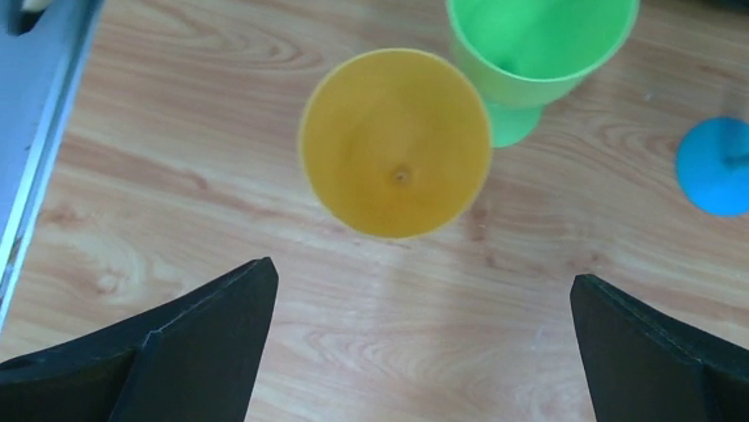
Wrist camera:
Along the gripper's axis, how far is the yellow bowl at pixel 394,127 ahead of the jaws?
A) 103 mm
B) 149 mm
C) 214 mm
D) 72 mm
B

how far in front of the tool tip is the blue goblet at pixel 728,165, along the approach
A) 196 mm
B) 295 mm
A

how far left-right is the yellow bowl at pixel 394,127 relative to the hand
A rough figure will do.
Left by 20 mm.

how much to nudge the hand left or right for the blue goblet at pixel 728,165
A) right by 224 mm
B) left by 224 mm
A

